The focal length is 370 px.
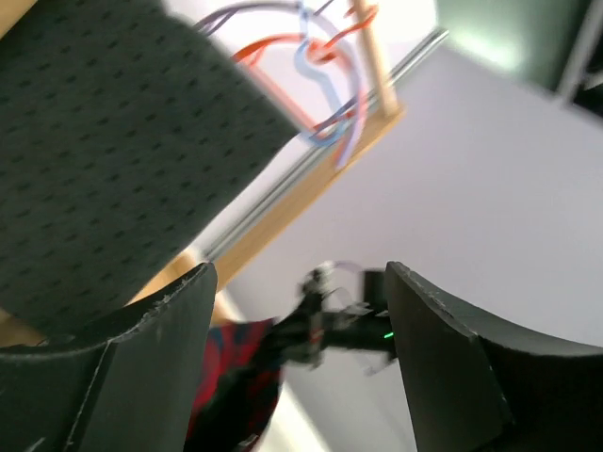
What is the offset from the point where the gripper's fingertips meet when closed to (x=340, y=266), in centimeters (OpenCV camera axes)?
(9.8, 9.7, 79.2)

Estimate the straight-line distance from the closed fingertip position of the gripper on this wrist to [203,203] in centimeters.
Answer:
16.2

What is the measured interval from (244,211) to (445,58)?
71.0 centimetres

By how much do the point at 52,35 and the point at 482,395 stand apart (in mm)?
345

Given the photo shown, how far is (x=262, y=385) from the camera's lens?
0.457 m

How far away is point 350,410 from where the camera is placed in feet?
2.703

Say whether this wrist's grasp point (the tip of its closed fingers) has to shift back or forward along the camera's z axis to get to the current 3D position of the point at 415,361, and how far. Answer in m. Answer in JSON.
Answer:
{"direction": "back", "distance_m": 0.039}

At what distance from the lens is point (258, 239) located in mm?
722

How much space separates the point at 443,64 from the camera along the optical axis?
1026 millimetres

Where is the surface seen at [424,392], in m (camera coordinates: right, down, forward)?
(0.035, 0.048, 0.103)

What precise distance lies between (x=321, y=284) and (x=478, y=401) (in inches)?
20.01

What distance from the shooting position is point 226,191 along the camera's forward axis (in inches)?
11.44

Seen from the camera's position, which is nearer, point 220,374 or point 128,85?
point 128,85

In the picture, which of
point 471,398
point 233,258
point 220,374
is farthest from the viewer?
point 233,258

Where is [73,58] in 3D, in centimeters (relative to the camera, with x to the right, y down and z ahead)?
(-17.1, -12.1, 27.4)

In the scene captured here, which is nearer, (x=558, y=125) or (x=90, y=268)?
(x=90, y=268)

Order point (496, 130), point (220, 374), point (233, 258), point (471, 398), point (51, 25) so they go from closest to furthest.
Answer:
point (471, 398) < point (51, 25) < point (220, 374) < point (233, 258) < point (496, 130)

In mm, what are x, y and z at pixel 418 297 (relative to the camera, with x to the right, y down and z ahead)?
(34, 22, 108)

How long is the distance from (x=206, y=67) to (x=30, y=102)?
0.435 ft

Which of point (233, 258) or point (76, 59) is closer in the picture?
point (76, 59)

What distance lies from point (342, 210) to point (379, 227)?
0.112 meters

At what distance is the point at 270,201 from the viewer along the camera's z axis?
1.070 m

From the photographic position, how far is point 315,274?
1.987ft

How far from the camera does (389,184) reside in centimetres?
96.5

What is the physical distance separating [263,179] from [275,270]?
25.5 centimetres

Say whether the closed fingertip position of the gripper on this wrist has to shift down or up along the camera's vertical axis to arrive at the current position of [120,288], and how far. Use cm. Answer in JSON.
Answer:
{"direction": "down", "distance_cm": 3.6}

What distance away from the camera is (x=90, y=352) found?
6.4 cm
